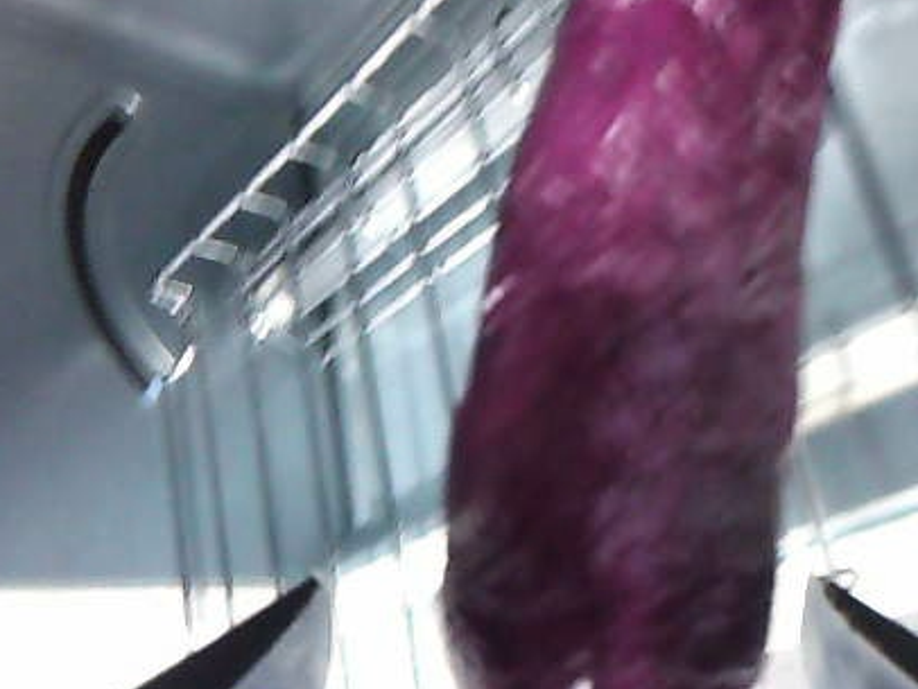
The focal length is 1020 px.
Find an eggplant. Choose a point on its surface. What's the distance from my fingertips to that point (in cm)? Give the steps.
Where the fingertips would meet: pixel (584, 650), depth ≈ 12.3 cm
Eggplant: pixel (659, 353), depth ≈ 11.1 cm
Forward = object depth − fingertip depth = 11.1 − 12.3 = -1.2 cm
Right of the fingertips ≈ 0.8 cm
Down from the fingertips ≈ -3.5 cm
Distance = √(forward² + right² + down²) = √((-1.2)² + 0.8² + (-3.5)²) = 3.8 cm
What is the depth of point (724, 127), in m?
0.116
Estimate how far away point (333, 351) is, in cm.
32.3
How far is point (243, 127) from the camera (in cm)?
29.2
